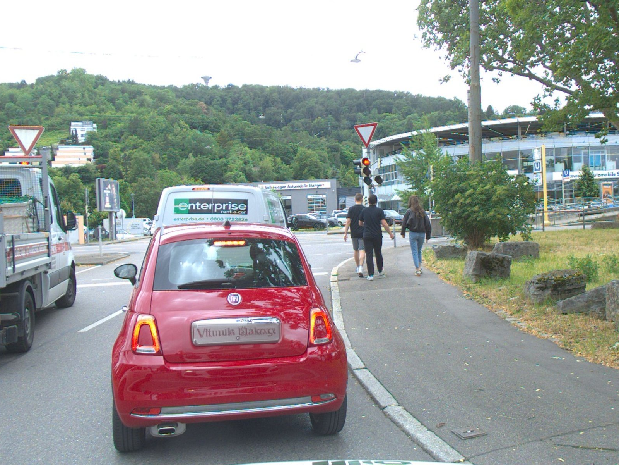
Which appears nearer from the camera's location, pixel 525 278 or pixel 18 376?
pixel 18 376

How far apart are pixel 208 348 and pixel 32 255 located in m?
4.33

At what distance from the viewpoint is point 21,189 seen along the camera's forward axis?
880cm

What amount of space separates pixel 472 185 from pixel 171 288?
15.0 m

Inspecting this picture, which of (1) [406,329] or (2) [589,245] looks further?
(2) [589,245]

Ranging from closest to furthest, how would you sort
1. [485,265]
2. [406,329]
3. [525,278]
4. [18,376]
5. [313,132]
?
1. [18,376]
2. [406,329]
3. [525,278]
4. [485,265]
5. [313,132]

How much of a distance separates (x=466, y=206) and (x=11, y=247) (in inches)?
531

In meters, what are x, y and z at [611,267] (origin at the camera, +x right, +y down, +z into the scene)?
(5.92, 0.64, 12.09)

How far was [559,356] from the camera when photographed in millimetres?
6169

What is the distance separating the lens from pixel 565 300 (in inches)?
320

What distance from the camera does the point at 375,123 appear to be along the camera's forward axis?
19.6 m

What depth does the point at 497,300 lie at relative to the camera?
31.3 feet

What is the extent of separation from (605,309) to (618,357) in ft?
6.44

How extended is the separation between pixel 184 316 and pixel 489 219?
1479cm

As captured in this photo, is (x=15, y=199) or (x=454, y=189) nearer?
(x=15, y=199)

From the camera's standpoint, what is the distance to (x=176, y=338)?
397 centimetres

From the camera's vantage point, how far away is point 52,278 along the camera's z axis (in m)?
9.00

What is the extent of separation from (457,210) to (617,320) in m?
10.9

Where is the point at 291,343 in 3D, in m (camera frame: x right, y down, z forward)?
(-0.11, 0.69, 4.07)

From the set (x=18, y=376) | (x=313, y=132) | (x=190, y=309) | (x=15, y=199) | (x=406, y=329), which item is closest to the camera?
(x=190, y=309)

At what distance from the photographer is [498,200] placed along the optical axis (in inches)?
689

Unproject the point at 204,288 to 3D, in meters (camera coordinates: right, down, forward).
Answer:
(-0.69, 0.35, 4.13)

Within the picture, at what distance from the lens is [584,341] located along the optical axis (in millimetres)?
6740
